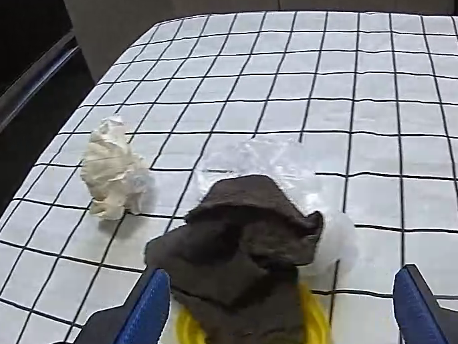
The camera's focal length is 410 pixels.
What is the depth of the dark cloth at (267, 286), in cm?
20.0
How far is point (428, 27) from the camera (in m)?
0.44
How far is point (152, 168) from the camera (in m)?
0.32
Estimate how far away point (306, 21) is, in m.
0.47
